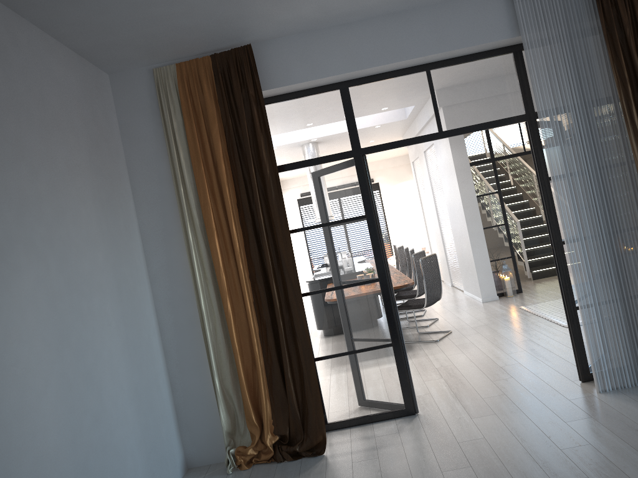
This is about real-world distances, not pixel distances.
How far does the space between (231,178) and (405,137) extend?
1405mm

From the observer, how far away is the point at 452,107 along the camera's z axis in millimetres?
4369

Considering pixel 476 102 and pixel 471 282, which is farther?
pixel 471 282

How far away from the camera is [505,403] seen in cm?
422

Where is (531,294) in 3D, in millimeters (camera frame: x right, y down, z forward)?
(3219, 1056, 8380)

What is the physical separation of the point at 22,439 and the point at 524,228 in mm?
9950

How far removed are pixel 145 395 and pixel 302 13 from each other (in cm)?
282

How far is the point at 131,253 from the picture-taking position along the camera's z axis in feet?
13.0

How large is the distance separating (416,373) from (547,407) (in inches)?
64.8

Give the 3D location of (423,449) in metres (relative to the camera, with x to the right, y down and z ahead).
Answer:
(0.70, 1.51, 3.70)

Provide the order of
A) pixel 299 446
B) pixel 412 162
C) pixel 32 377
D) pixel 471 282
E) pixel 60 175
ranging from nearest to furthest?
pixel 32 377
pixel 60 175
pixel 299 446
pixel 471 282
pixel 412 162

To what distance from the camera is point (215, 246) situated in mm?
4094

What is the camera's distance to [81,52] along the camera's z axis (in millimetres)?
3731

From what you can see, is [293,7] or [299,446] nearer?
[293,7]

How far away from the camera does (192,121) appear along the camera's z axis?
415cm

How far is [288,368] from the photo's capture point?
401 centimetres

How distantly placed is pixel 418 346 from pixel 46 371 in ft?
15.3

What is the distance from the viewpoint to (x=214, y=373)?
406cm

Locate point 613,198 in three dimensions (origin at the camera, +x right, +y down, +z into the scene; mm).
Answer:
(2168, -194, 4067)

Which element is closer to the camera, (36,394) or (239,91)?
(36,394)

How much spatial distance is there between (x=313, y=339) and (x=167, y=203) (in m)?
1.56

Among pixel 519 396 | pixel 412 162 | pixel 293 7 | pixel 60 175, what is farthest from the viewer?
pixel 412 162

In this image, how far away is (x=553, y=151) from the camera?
161 inches
